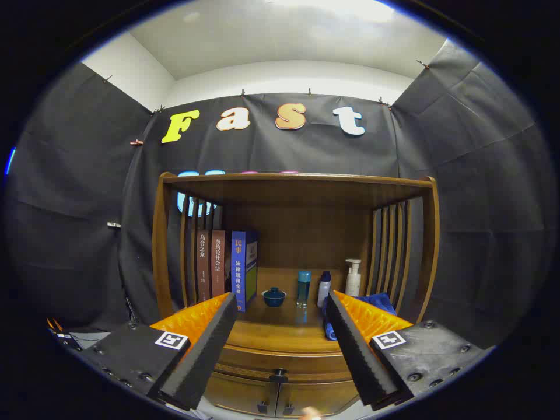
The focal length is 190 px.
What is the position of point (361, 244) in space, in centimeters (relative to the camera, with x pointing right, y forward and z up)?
(28.0, 60.3, -13.2)

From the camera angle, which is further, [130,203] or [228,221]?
[130,203]

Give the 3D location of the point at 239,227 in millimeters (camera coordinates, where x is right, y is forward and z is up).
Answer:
(-144, 665, -69)

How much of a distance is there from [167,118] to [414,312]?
6.556 ft

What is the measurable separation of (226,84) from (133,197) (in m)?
1.367

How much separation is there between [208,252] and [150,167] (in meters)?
1.166

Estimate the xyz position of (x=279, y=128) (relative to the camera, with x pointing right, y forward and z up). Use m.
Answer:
(-0.004, 1.125, 0.599)

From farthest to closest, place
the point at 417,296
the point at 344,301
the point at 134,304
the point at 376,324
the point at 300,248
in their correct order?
the point at 134,304 > the point at 300,248 > the point at 417,296 > the point at 344,301 > the point at 376,324

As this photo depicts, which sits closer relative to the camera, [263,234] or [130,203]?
[263,234]

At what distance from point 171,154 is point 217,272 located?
3.855 ft

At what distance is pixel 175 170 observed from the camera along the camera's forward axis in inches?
45.63

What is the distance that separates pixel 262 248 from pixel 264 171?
593 mm

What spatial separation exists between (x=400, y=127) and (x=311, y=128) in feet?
2.090

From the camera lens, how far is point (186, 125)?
4.086ft

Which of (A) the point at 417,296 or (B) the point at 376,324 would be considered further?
(A) the point at 417,296

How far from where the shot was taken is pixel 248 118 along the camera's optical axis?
3.905 feet

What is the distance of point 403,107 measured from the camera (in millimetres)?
918

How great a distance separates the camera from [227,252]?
478 millimetres

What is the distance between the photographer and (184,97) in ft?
4.519

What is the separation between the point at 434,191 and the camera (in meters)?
0.274

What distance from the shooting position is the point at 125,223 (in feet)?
3.448

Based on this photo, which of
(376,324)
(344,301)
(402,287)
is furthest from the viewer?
(402,287)

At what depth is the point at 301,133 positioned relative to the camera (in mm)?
1102
